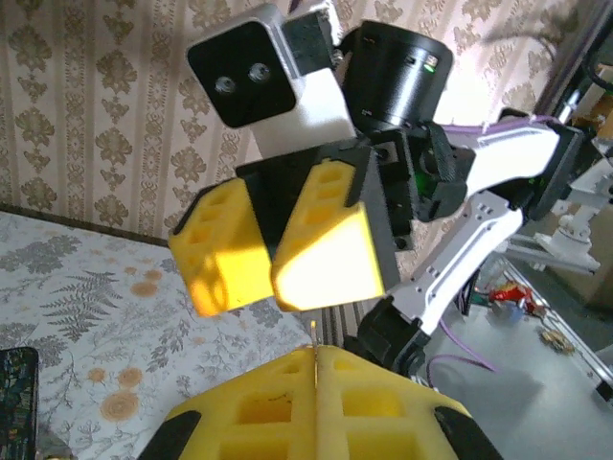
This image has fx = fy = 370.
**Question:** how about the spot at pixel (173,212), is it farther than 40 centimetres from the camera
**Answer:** Yes

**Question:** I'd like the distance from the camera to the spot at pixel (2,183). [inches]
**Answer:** About 28.9 inches

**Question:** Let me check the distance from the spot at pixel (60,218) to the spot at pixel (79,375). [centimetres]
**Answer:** About 43.9 centimetres

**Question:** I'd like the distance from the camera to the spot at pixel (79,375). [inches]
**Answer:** About 17.8 inches

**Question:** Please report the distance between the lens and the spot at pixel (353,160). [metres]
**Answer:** About 0.148 metres

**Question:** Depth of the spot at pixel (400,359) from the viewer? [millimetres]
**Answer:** About 462 millimetres

